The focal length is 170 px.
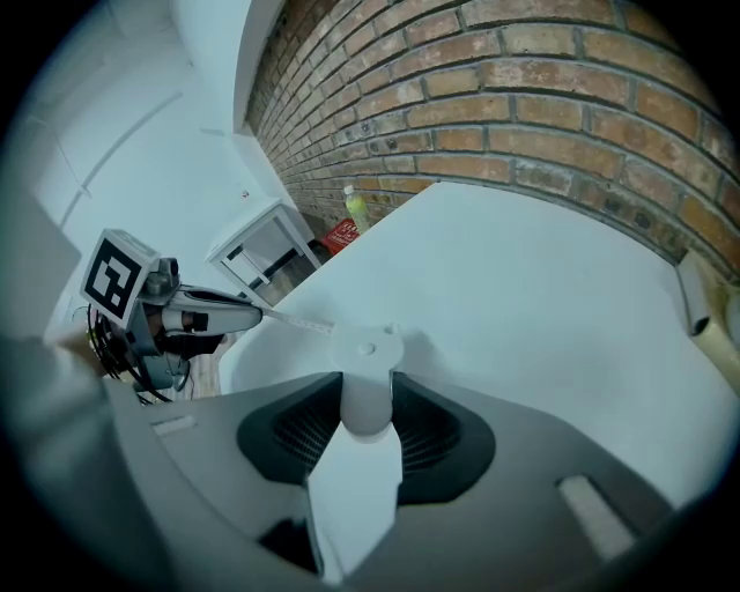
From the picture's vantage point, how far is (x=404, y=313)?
0.617ft

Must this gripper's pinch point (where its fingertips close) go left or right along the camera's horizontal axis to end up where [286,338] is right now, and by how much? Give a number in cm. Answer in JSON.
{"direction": "left", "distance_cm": 10.7}

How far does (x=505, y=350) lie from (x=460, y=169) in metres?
0.38

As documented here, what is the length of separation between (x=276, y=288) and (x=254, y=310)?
5.714 feet

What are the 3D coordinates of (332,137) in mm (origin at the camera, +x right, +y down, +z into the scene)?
(-142, -570, 518)

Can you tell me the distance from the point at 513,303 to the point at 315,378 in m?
0.19

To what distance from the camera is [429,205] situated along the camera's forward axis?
0.31 m

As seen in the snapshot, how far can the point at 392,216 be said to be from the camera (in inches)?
12.89

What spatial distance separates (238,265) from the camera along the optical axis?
1.56 meters

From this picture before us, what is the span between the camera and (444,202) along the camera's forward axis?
0.30m

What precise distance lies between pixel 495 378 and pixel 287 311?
26.9cm

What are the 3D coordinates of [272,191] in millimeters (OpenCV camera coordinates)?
(-929, -938, 1396)

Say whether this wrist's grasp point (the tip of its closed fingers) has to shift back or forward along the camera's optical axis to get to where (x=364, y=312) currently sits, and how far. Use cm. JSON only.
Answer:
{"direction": "forward", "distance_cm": 9.9}

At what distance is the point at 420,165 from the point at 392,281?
36.2cm

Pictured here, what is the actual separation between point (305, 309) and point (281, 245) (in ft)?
6.11

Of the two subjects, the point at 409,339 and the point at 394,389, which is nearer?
the point at 394,389

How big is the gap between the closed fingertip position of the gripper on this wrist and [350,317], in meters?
0.10

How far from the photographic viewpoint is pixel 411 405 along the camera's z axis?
0.250 feet

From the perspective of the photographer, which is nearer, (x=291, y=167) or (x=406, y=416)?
(x=406, y=416)

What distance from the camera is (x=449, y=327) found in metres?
0.16

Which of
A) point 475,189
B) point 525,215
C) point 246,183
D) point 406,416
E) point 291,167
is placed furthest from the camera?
point 246,183

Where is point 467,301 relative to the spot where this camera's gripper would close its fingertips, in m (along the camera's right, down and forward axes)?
(0.109, -0.042, 0.064)

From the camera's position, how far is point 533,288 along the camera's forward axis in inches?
5.82

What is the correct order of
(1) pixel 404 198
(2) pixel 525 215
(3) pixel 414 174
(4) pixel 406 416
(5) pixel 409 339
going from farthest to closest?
(1) pixel 404 198 > (3) pixel 414 174 > (2) pixel 525 215 > (5) pixel 409 339 > (4) pixel 406 416

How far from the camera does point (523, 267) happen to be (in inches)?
6.57

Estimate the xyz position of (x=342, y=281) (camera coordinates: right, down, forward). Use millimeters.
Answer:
(-41, -13, 253)

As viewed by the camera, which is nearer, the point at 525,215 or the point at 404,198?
the point at 525,215
